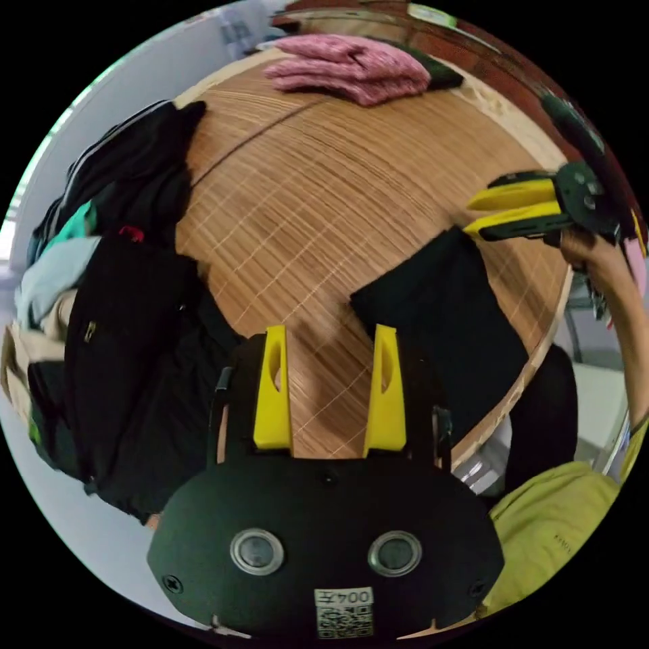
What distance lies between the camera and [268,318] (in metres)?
0.24

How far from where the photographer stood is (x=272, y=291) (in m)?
0.24

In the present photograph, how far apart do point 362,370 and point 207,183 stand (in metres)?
0.40

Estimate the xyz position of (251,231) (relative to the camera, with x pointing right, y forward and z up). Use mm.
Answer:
(-105, 239, 140)

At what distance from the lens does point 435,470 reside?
0.150 ft

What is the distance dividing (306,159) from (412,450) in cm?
36.2

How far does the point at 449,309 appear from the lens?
216mm

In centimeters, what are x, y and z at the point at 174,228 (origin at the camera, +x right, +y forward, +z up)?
(-26.4, 24.0, 17.6)

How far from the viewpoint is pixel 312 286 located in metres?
0.24

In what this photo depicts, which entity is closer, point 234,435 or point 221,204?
point 234,435

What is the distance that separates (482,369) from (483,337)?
43mm

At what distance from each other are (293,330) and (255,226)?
158 mm

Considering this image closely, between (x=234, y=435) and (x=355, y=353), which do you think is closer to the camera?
(x=234, y=435)

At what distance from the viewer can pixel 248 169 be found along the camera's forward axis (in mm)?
233

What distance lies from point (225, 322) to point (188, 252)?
5.54 inches

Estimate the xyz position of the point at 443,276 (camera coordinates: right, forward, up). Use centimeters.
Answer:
(15.3, 21.7, 7.1)

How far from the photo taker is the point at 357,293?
231 mm

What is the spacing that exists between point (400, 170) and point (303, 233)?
0.19 meters

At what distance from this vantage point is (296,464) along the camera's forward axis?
0.05 metres

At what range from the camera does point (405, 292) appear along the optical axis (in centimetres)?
22.1
